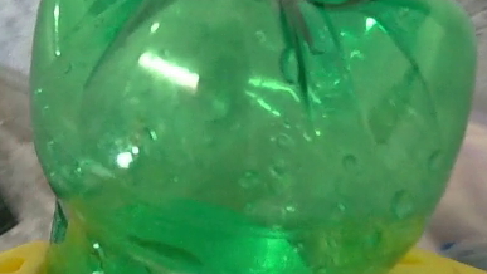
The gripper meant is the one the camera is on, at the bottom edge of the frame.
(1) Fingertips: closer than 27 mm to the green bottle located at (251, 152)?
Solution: No.
